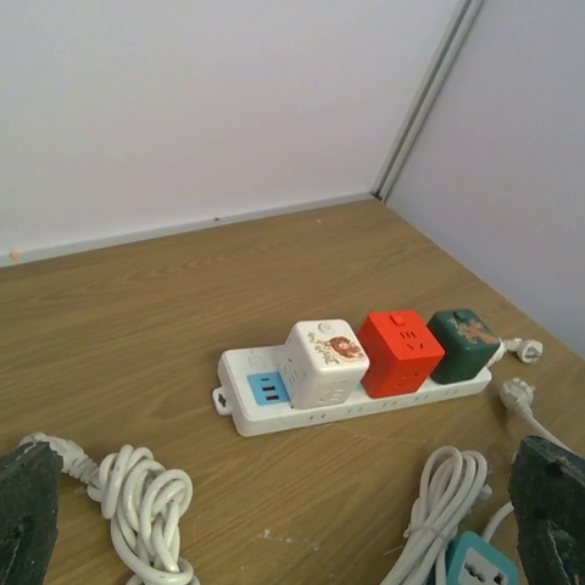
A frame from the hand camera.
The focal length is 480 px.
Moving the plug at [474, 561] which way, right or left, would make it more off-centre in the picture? Right
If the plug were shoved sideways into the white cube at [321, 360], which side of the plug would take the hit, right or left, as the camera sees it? Left
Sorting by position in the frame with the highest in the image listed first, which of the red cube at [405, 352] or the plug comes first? The red cube
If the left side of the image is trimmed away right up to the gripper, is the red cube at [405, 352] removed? No
